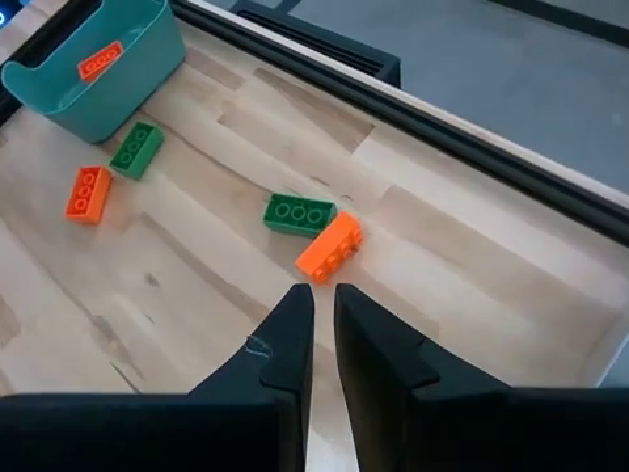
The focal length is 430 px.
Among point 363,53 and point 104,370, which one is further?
point 363,53

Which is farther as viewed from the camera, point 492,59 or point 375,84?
point 492,59

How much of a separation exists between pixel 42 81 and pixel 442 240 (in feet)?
1.73

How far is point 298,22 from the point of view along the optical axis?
93.0 cm

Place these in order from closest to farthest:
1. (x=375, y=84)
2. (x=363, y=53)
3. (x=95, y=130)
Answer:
(x=375, y=84), (x=95, y=130), (x=363, y=53)

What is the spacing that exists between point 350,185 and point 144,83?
11.35 inches

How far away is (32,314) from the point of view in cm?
44.4

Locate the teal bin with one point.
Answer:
(104, 59)

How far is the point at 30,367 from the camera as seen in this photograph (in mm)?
420

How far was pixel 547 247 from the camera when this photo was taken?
366mm

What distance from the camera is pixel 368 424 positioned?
0.08 meters

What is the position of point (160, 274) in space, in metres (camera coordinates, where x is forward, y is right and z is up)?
(0.431, -0.158, -0.040)

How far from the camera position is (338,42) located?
891 millimetres

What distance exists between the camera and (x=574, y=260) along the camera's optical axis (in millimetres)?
358

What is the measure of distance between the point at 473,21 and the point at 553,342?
1512 millimetres

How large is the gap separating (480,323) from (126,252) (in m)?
0.35

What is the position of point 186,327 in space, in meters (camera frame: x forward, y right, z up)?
(0.403, -0.123, -0.087)

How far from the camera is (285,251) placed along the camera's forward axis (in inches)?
16.25
